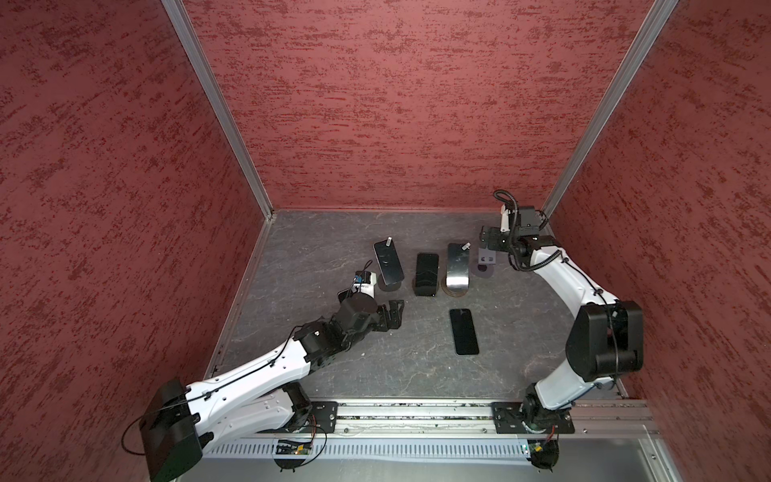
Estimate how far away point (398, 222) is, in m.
1.198
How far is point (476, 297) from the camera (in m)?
0.989
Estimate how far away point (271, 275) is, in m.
1.039
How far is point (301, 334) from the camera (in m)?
0.552
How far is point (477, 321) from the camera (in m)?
0.935
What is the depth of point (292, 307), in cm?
95.7
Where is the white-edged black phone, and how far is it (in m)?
(466, 343), 0.873 m
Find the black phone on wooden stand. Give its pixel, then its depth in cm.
(427, 269), 94.4 cm
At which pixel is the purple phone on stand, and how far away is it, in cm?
(388, 258), 96.2 cm
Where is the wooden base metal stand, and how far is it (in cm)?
(456, 291), 98.6 cm
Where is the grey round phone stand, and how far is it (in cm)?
(382, 284), 95.3 cm
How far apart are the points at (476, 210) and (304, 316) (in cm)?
82.0
